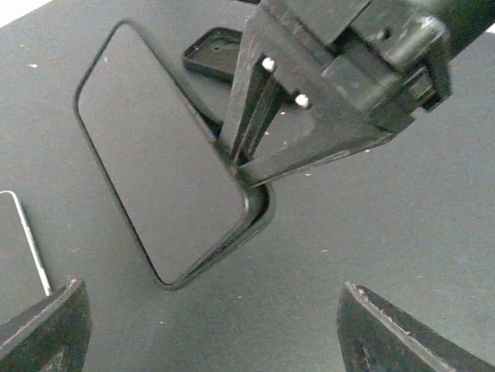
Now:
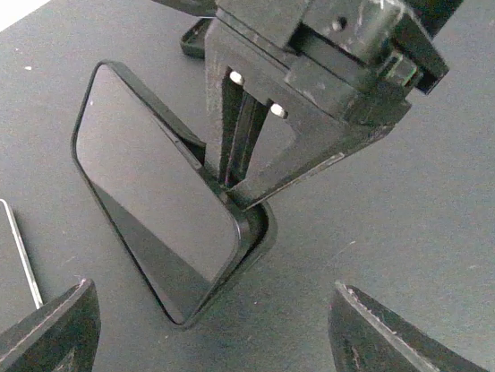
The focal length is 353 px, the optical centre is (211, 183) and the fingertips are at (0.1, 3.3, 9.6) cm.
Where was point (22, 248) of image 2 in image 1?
[31, 238]
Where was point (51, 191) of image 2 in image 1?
[58, 185]
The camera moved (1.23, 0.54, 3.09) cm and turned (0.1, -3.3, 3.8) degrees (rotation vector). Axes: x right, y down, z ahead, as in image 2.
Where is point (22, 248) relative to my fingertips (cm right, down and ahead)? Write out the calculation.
In image 1: (31, 238)
Lens distortion: small
Without the rotation = (31, 238) rotated by (-0.1, 3.3, -3.8) degrees = (60, 248)
Disparity in x = 60 - 22 = 38 px
Pixels from centre = 60 - 211 = -151 px
Depth = (focal length × move right - pixels from centre × move ahead) / disparity = (353 × 1.23 - (-151) × 3.09) / 38 = (434.19 - (-466.59)) / 38 = 900.78 / 38 = 23.7 cm
Right of the camera = (x - centre x) × depth / focal length = (22 - 211) × 23.7 / 353 = -12.7 cm
Down from the camera = (y - centre y) × depth / focal length = (248 - 183) × 23.7 / 353 = 4.4 cm
From the fingertips = (right, down, depth) - fingertips = (-12.7, 4.4, 23.7) - (0.1, 3.3, 9.6) = (-12.8, 1.1, 14.1) cm
If I closed now, would that point be between the fingertips? no
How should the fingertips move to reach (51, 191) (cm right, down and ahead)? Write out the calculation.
In image 1: (58, 185)
Lens distortion: small
Without the rotation = (58, 185) rotated by (-0.1, 3.3, -3.8) degrees = (82, 195)
Disparity in x = 82 - 51 = 31 px
Pixels from centre = 82 - 211 = -129 px
Depth = (focal length × move right - pixels from centre × move ahead) / disparity = (353 × 1.23 - (-129) × 3.09) / 31 = (434.19 - (-398.61)) / 31 = 832.8 / 31 = 26.9 cm
Right of the camera = (x - centre x) × depth / focal length = (51 - 211) × 26.9 / 353 = -12.2 cm
Down from the camera = (y - centre y) × depth / focal length = (191 - 183) × 26.9 / 353 = 0.6 cm
From the fingertips = (right, down, depth) - fingertips = (-12.2, 0.6, 26.9) - (0.1, 3.3, 9.6) = (-12.3, -2.7, 17.3) cm
If I closed now, would that point be between the fingertips? no
